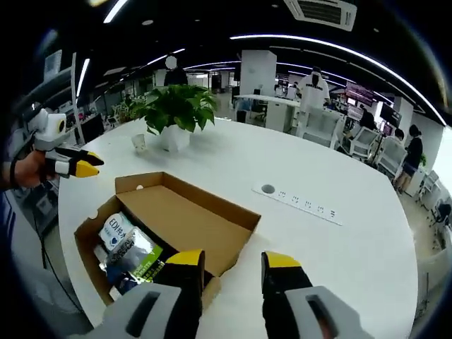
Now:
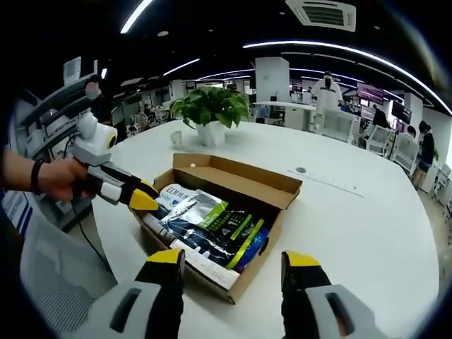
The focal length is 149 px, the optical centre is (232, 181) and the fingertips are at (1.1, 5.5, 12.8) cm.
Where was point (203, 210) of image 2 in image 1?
[137, 255]
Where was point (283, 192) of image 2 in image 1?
[239, 227]
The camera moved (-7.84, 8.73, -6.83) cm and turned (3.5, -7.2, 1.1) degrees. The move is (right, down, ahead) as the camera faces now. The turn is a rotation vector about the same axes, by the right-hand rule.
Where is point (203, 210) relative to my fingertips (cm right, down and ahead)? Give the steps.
Same point in image 1: (137, 255)
Lens distortion: too large to triangulate
Depth ≈ 27.0 cm
Right of the camera ≈ -5.4 cm
Down from the camera ≈ 5.2 cm
From the fingertips = (right, down, depth) - fingertips = (-5.4, 5.2, 27.0) - (1.1, 5.5, 12.8) = (-6.5, -0.3, 14.2) cm
Between the fingers? no
